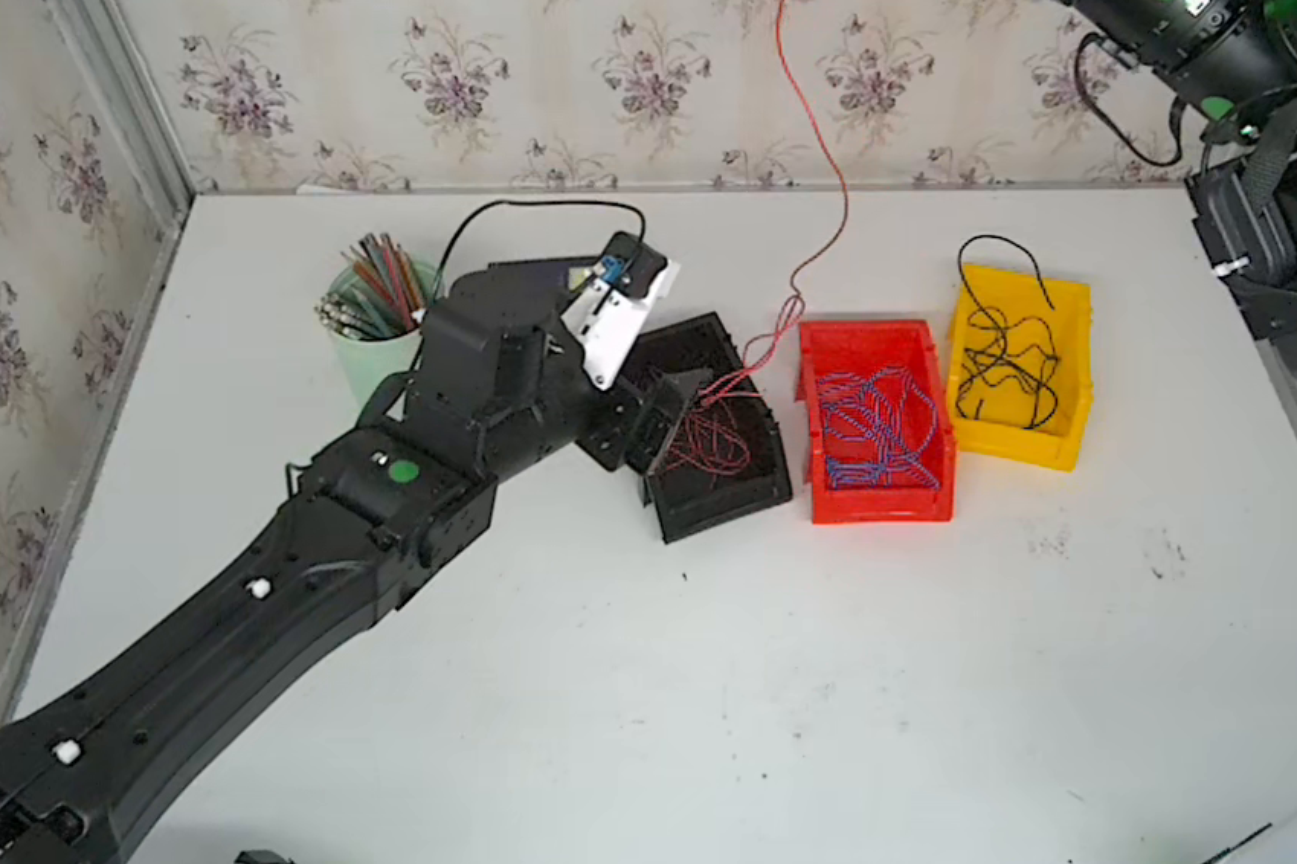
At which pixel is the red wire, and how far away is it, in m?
(701, 437), 1.014 m
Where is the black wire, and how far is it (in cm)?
(1007, 357), 106.8 cm
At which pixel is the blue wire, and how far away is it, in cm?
(879, 426), 100.3 cm
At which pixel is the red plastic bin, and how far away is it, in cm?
(879, 422), 100.5 cm
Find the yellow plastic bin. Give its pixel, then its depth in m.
(1021, 347), 1.077 m
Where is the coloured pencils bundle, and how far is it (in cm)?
(380, 289), 97.4 cm
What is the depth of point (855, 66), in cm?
116.9
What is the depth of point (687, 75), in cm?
117.2
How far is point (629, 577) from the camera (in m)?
0.946
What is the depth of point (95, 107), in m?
1.113
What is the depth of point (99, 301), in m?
1.116
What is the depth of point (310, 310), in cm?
91.3
